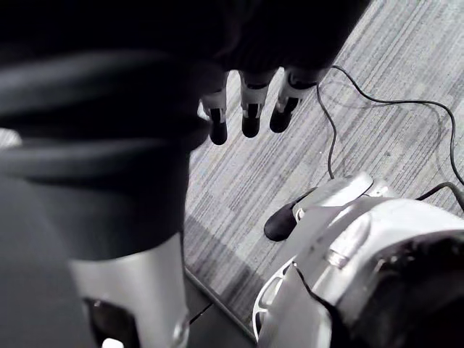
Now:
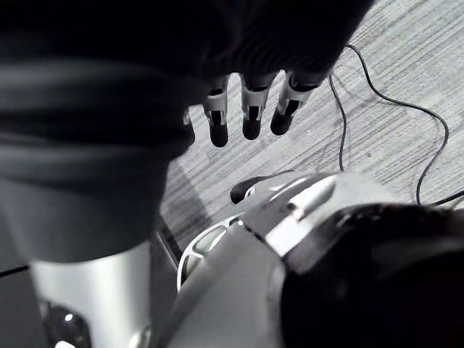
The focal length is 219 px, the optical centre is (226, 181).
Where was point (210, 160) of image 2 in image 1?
[235, 212]
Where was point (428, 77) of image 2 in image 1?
[405, 74]
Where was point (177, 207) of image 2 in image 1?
[216, 273]
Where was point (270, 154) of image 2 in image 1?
[292, 185]
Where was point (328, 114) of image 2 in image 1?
[331, 133]
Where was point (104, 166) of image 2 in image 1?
on the gripper
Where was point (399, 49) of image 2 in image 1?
[368, 63]
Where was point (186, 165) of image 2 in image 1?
[212, 226]
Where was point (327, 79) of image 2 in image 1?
[318, 102]
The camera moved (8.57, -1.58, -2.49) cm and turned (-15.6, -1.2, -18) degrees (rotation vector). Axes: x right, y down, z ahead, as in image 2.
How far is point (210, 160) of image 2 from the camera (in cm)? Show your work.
Match in image 1: (235, 212)
Lens distortion: small
Corrected for the turn = (235, 212) rotated by (15.6, 1.2, 18) degrees = (239, 155)
Disparity in x = 239 - 210 = 29 px
Pixels from centre = 239 - 226 = 13 px
Depth = (focal length × move right - pixels from centre × move ahead) / disparity = (219 × 8.57 - 13 × (-2.49)) / 29 = (1876.83 - (-32.37)) / 29 = 1909.2 / 29 = 65.8 cm
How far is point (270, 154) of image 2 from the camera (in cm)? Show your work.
Match in image 1: (292, 185)
Lens distortion: small
Corrected for the turn = (292, 185) rotated by (15.6, 1.2, 18) degrees = (303, 147)
Disparity in x = 303 - 270 = 33 px
Pixels from centre = 303 - 226 = 77 px
Depth = (focal length × move right - pixels from centre × move ahead) / disparity = (219 × 8.57 - 77 × (-2.49)) / 33 = (1876.83 - (-191.73)) / 33 = 2068.56 / 33 = 62.7 cm
